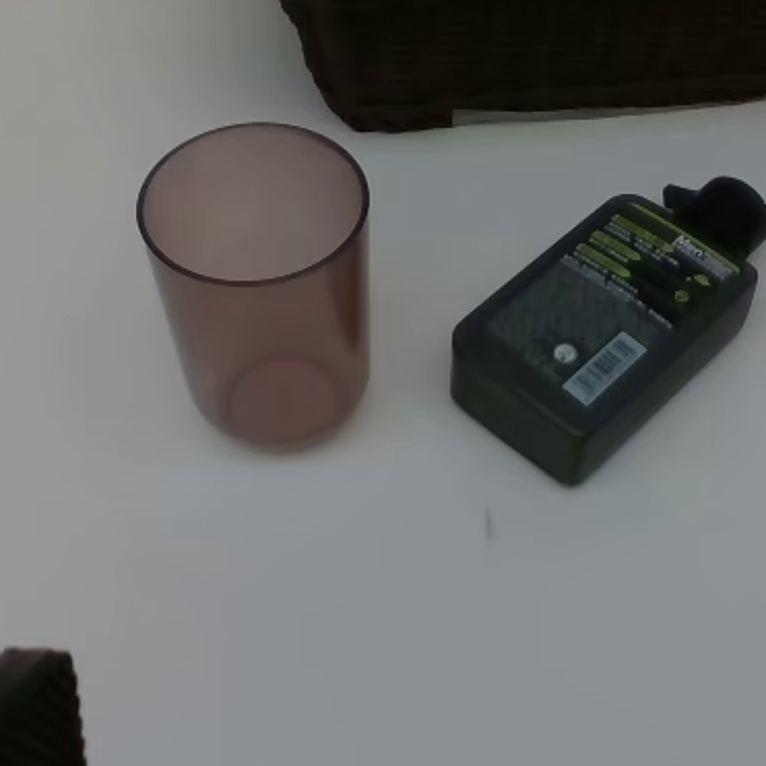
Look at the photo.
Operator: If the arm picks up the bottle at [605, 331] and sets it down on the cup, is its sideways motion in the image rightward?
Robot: No.
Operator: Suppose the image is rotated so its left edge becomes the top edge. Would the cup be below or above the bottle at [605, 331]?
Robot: Above.
